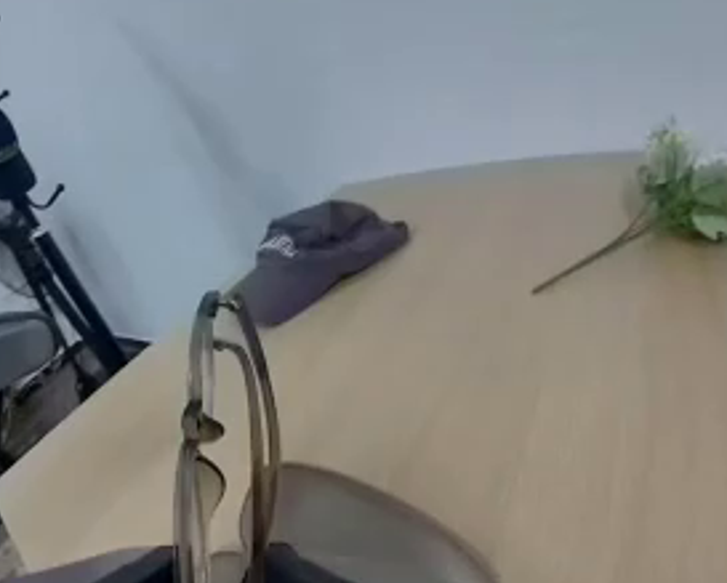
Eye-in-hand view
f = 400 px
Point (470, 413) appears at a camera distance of 34 cm.
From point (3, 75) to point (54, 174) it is 64 cm.
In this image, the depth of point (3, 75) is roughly 150 cm.
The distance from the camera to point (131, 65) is 121 cm.
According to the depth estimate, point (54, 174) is 182 cm from the camera.
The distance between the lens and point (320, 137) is 113 cm.
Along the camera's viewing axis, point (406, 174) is 107 cm out.
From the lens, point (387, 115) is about 102 cm away.
